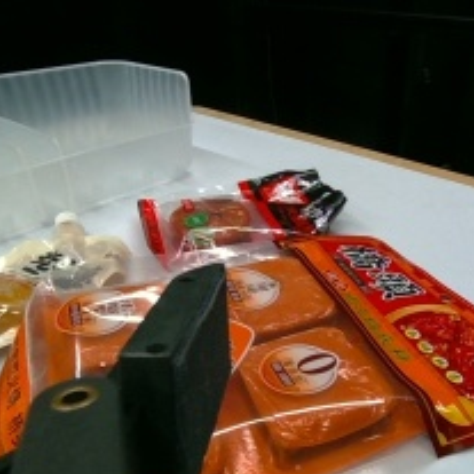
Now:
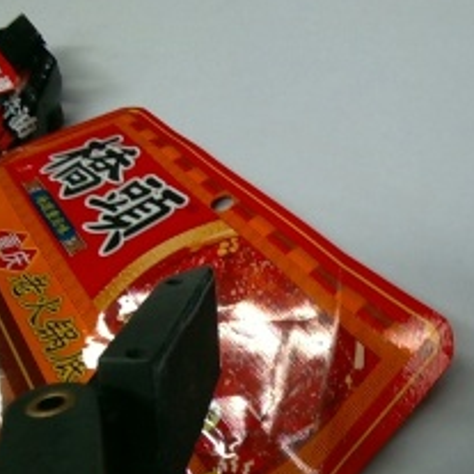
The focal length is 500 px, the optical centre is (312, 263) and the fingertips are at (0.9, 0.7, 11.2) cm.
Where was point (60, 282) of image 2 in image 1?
[365, 303]
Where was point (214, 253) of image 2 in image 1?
[447, 317]
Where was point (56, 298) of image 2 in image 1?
[365, 309]
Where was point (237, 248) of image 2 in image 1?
[460, 319]
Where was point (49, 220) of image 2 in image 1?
[349, 275]
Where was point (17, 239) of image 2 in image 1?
[337, 276]
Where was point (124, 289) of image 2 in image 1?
[400, 318]
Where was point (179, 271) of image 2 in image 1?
[430, 319]
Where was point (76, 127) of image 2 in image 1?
[349, 236]
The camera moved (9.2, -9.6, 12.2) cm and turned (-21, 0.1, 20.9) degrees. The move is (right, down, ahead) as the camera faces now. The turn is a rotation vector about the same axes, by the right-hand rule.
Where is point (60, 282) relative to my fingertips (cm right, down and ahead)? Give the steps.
Same point in image 1: (365, 303)
Lens distortion: small
Without the rotation = (365, 303) rotated by (21, -0.1, -20.9) degrees = (343, 97)
Disparity in x = 343 - 60 = 283 px
Pixels from centre = 343 - 312 = 31 px
Depth = (focal length * move right - pixels from centre * move ahead) / disparity = (500 * 9.2 - 31 * 12.2) / 283 = (4600 - 378.2) / 283 = 4221.8 / 283 = 14.9 cm
Right of the camera = (x - centre x) * depth / focal length = (60 - 312) * 14.9 / 500 = -7.5 cm
Down from the camera = (y - centre y) * depth / focal length = (282 - 263) * 14.9 / 500 = 0.6 cm
Offset = (right, down, depth) - fingertips = (-7.5, 0.6, 14.9) - (0.9, 0.7, 11.2) = (-8.4, -0.1, 3.7) cm
Between the fingers? no
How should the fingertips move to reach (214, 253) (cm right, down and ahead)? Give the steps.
Same point in image 1: (447, 317)
Lens distortion: small
Without the rotation = (447, 317) rotated by (21, -0.1, -20.9) degrees = (429, 80)
Disparity in x = 429 - 214 = 215 px
Pixels from centre = 429 - 312 = 117 px
Depth = (focal length * move right - pixels from centre * move ahead) / disparity = (500 * 9.2 - 117 * 12.2) / 215 = (4600 - 1427.4) / 215 = 3172.6 / 215 = 14.8 cm
Right of the camera = (x - centre x) * depth / focal length = (214 - 312) * 14.8 / 500 = -2.9 cm
Down from the camera = (y - centre y) * depth / focal length = (253 - 263) * 14.8 / 500 = -0.3 cm
Offset = (right, down, depth) - fingertips = (-2.9, -0.3, 14.8) - (0.9, 0.7, 11.2) = (-3.8, -1.0, 3.6) cm
Between the fingers? no
